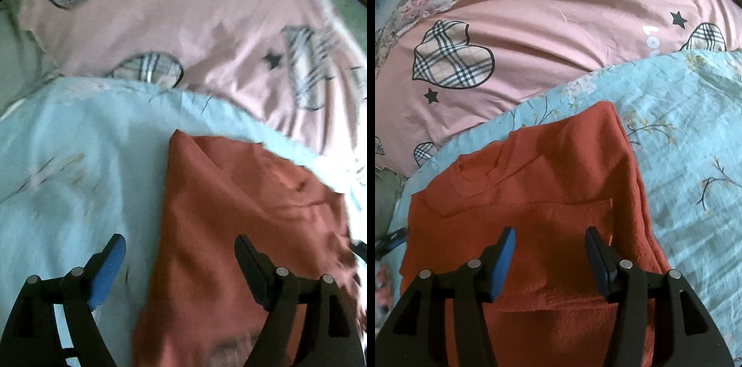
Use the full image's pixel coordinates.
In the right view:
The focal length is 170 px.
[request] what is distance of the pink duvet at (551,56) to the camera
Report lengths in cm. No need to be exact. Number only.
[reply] 26
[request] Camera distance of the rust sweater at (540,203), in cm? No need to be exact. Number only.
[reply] 19
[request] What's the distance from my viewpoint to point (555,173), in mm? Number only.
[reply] 199
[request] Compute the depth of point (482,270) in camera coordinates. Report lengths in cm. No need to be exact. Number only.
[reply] 7
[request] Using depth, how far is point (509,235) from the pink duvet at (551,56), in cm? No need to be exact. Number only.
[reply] 31
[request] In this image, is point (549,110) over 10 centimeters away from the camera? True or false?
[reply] True
